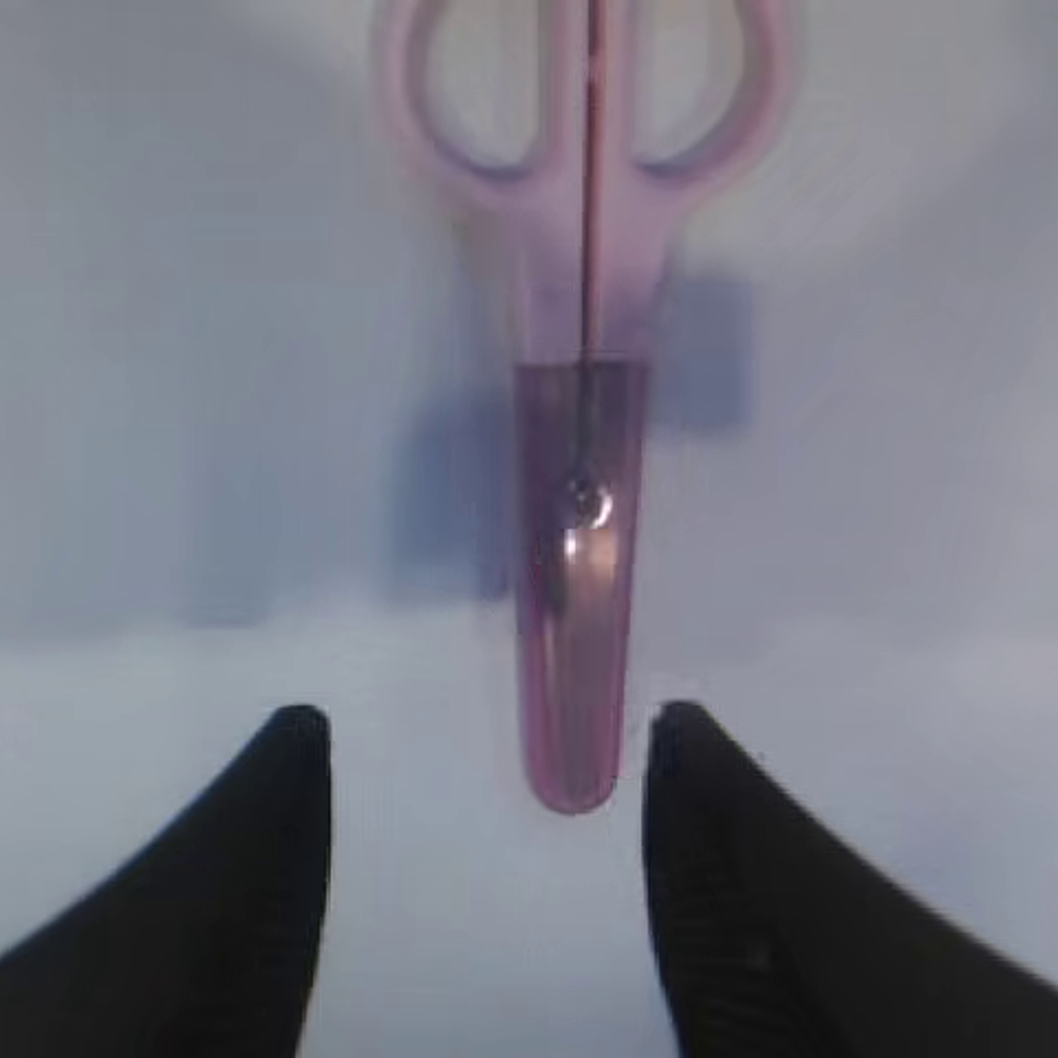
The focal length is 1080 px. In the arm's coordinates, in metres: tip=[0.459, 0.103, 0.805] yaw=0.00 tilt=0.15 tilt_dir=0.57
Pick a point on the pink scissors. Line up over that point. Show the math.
Pink scissors: at (585, 214)
Spot straight below the gripper: (450, 628)
Error right in the picture: about 0.017 m
Error up in the picture: about 0.059 m
Picture right, in the arm's axes = (cos(yaw), sin(yaw)) = (cos(0.00), sin(0.00)) = (1.000, 0.000)
Picture up, in the arm's axes = (-sin(yaw), cos(yaw)) = (0.000, 1.000)
Move = error right * picture right + error up * picture up = 0.017 * (1.000, 0.000) + 0.059 * (0.000, 1.000) = (0.017, 0.059) m
Goal = tip + move = (0.459, 0.103) + (0.017, 0.059) = (0.476, 0.162) m
Distance to move = sqrt(0.017^2 + 0.059^2) = 0.061 m
Lined up before the move (within 0.02 m)? 0.061 >= 0.02, so no
